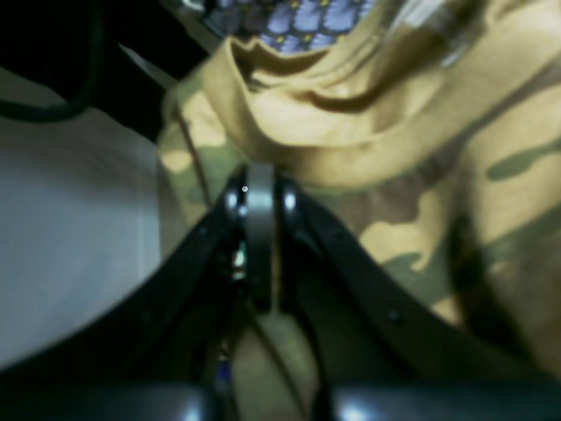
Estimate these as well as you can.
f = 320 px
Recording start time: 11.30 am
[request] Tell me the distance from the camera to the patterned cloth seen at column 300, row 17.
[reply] About 23.1 cm from the camera.
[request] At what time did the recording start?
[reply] 11.30 am
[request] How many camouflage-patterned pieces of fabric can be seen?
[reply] One
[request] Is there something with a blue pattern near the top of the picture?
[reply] Yes
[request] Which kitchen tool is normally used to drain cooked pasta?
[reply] A colander
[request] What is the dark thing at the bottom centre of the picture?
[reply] The black gripper
